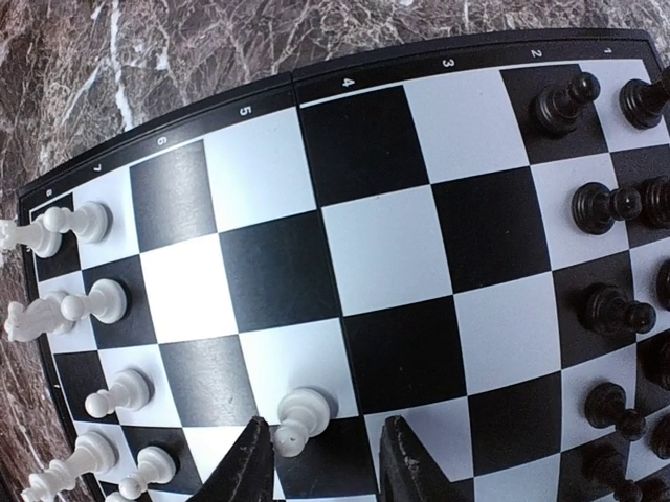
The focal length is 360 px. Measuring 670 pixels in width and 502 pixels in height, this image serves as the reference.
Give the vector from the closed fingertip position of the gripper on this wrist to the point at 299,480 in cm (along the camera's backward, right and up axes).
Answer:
(-1.1, -0.9, -2.5)

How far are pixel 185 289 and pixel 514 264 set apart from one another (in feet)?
0.329

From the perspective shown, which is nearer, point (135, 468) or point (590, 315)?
point (590, 315)

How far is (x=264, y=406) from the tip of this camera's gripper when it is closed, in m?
0.023

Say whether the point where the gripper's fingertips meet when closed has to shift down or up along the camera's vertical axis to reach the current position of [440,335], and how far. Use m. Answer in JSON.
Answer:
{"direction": "up", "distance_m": 0.028}

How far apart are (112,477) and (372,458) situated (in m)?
0.116

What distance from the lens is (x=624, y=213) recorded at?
0.225 ft

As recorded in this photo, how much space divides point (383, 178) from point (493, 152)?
34 mm

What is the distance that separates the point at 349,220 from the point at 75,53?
0.563ft

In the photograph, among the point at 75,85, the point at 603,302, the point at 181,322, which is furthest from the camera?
the point at 75,85

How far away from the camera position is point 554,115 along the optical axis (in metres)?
0.084

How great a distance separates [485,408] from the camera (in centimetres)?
9.4

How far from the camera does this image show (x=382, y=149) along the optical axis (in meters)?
0.099

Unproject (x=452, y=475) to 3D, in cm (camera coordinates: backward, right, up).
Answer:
(-9.6, 4.1, -7.2)

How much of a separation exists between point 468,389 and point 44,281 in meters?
0.166

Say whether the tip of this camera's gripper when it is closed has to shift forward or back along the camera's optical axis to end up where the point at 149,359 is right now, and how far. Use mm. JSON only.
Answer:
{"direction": "forward", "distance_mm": 18}

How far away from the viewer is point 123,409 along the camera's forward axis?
0.115m

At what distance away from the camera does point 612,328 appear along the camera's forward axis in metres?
0.079

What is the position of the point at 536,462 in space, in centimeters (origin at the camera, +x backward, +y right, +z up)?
(-9.1, 7.0, -7.0)

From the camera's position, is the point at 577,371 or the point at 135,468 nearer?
the point at 577,371

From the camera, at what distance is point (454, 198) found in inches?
3.76

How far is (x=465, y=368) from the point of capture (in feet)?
0.313

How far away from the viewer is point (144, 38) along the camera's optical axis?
0.426 ft

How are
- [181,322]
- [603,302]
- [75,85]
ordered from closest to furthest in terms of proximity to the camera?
[603,302], [181,322], [75,85]

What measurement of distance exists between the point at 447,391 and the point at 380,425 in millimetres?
23

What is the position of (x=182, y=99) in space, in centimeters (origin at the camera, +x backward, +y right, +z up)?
(-12.6, -5.7, 6.0)
